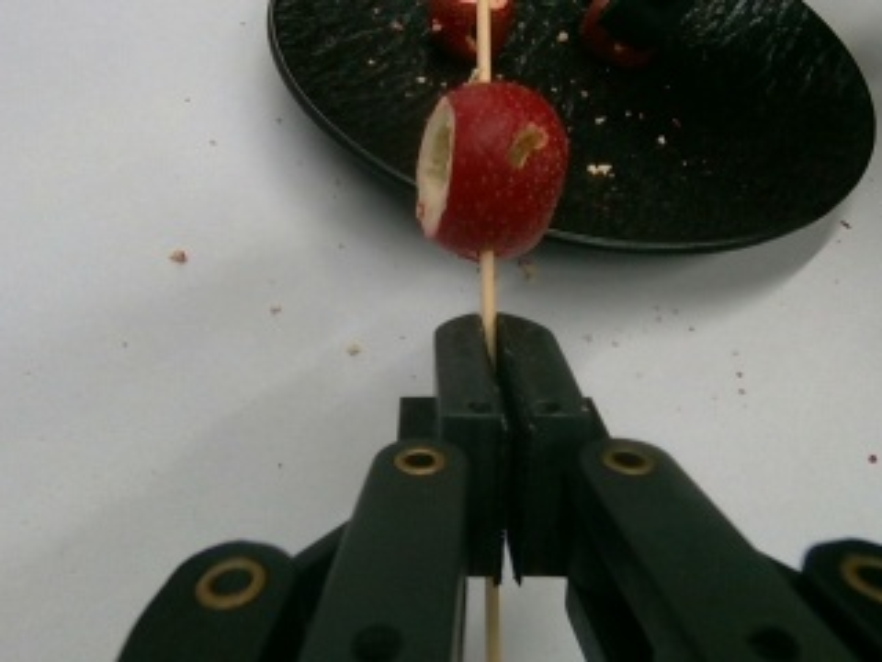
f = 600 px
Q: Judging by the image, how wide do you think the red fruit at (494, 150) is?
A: 0.9 inches
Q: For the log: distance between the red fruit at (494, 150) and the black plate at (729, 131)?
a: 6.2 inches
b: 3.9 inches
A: a
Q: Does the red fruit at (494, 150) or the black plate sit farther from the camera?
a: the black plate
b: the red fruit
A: a
